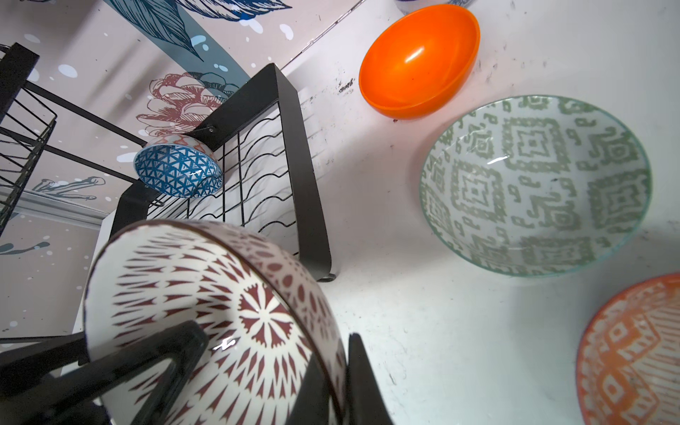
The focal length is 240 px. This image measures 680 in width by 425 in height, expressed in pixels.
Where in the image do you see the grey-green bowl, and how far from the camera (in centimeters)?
(534, 183), 18.8 centimeters

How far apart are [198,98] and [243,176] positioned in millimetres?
279

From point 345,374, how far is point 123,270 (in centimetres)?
9.7

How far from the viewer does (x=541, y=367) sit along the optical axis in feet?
0.53

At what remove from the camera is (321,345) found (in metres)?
0.07

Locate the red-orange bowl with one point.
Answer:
(632,349)

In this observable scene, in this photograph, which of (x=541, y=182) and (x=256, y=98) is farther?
(x=256, y=98)

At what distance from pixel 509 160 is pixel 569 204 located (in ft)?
0.17

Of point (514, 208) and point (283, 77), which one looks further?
point (283, 77)

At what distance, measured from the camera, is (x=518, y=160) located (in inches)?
7.67

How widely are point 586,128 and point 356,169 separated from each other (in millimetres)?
196

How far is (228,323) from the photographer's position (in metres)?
0.13

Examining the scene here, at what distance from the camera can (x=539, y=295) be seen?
17.5 centimetres

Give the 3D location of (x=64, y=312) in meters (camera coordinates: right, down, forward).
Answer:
(-0.679, 0.237, 0.590)

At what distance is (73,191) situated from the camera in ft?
2.06

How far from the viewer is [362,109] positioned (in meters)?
0.32

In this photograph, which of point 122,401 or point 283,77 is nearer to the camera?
point 122,401

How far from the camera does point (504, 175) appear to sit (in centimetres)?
20.0

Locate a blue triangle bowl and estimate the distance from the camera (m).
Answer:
(177, 173), 0.402 m

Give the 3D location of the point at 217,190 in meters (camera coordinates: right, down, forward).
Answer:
(-0.197, -0.029, 0.389)
